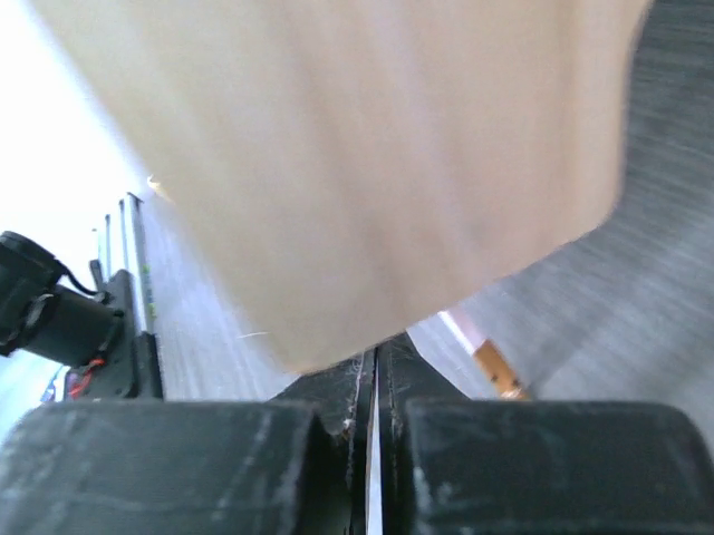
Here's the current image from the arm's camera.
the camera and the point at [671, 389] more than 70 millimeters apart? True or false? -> true
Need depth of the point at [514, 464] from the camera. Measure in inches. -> approximately 1.2 inches
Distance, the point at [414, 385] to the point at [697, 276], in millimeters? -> approximately 157 millimeters
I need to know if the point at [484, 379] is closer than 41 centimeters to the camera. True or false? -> true
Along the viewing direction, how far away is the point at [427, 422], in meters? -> approximately 0.034 meters
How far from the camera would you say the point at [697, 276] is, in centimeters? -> approximately 18.2 centimeters
